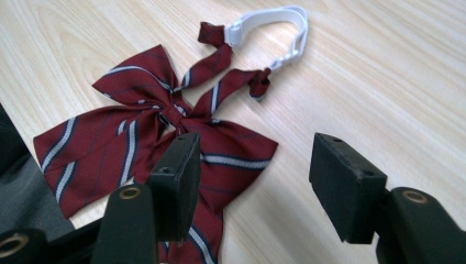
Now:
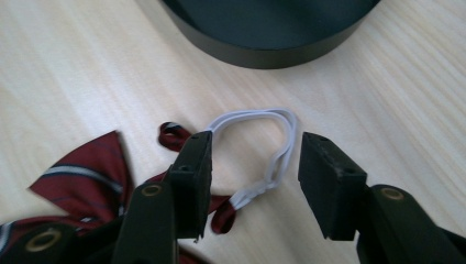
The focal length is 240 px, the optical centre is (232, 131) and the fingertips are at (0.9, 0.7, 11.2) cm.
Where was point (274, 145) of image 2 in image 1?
[292, 36]
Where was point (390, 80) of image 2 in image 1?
out of view
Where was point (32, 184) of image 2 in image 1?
[94, 82]
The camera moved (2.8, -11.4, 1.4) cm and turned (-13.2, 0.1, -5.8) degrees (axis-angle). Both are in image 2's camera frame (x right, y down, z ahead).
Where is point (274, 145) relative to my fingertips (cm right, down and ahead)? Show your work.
Same point in image 1: (292, 36)
Lens distortion: small
Without the rotation = (292, 36) rotated by (13.2, -0.1, 5.8) degrees = (313, -28)
Disparity in y = -28 - 145 = -173 px
Pixels from centre = -28 - 131 = -159 px
Depth = (focal length * move down - pixels from centre * move ahead) / disparity = (240 * (-11.4) - (-159) * 1.4) / (-173) = (-2736 - (-222.6)) / (-173) = -2513.4 / (-173) = 14.5 cm
Right of the camera = (x - centre x) * depth / focal length = (274 - 232) * 14.5 / 240 = 2.5 cm
Down from the camera = (y - centre y) * depth / focal length = (145 - 131) * 14.5 / 240 = 0.8 cm
From the fingertips = (right, down, depth) - fingertips = (2.5, 0.8, 14.5) - (0.9, 0.7, 11.2) = (1.6, 0.1, 3.3) cm
If I closed now, would that point be between the fingertips? no
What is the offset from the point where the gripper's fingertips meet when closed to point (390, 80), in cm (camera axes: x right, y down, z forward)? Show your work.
Same point in image 1: out of view, so can't triangulate
Depth ≈ 15.0 cm
Right of the camera = (x - centre x) * depth / focal length = (390 - 232) * 15.0 / 240 = 9.9 cm
Down from the camera = (y - centre y) * depth / focal length = (80 - 131) * 15.0 / 240 = -3.2 cm
From the fingertips = (right, down, depth) - fingertips = (9.9, -3.2, 15.0) - (0.9, 0.7, 11.2) = (9.0, -3.9, 3.8) cm
If I closed now, would that point be between the fingertips? no
